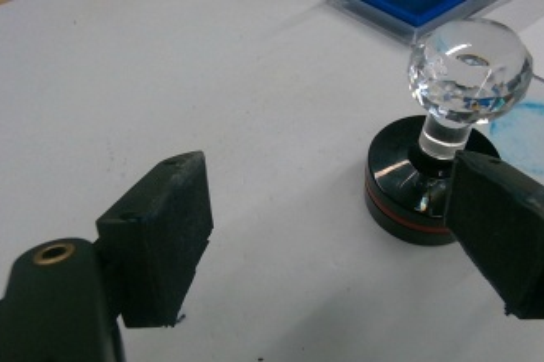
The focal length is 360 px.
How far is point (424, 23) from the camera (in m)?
0.216
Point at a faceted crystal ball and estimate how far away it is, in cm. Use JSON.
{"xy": [470, 61], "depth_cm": 10.1}
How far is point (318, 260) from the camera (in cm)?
14.5
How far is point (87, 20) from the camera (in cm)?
28.0
